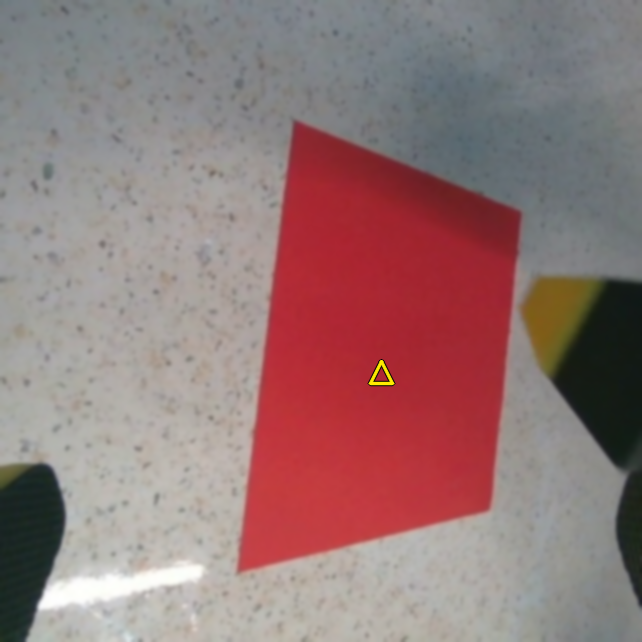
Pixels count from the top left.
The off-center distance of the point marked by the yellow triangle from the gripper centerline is two centimetres right.
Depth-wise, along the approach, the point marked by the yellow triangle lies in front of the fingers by eighteen centimetres.
